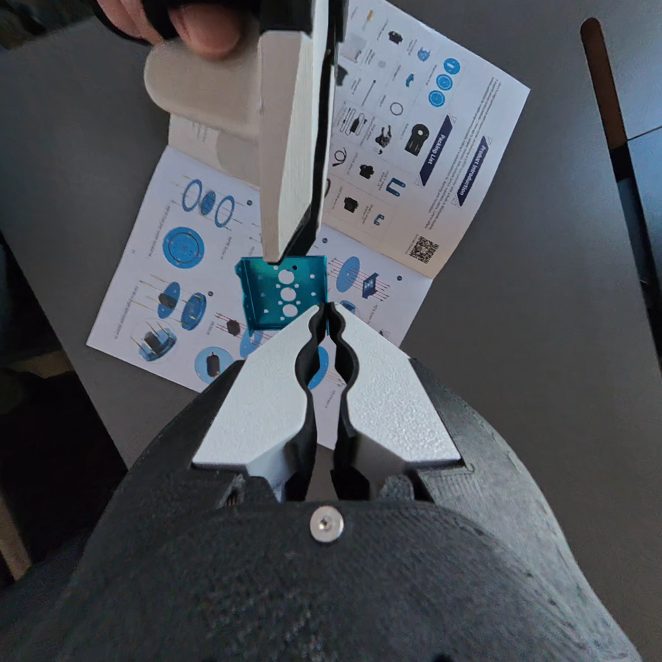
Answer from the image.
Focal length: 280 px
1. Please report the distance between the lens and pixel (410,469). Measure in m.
I'd estimate 0.063 m.
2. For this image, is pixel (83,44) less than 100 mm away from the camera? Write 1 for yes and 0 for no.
0
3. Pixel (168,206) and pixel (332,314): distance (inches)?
Roughly 9.4 in.
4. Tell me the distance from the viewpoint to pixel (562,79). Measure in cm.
Estimated at 26.9 cm.
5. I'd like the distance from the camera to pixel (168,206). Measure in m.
Depth: 0.266 m.
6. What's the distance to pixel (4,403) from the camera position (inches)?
I'd estimate 17.2 in.
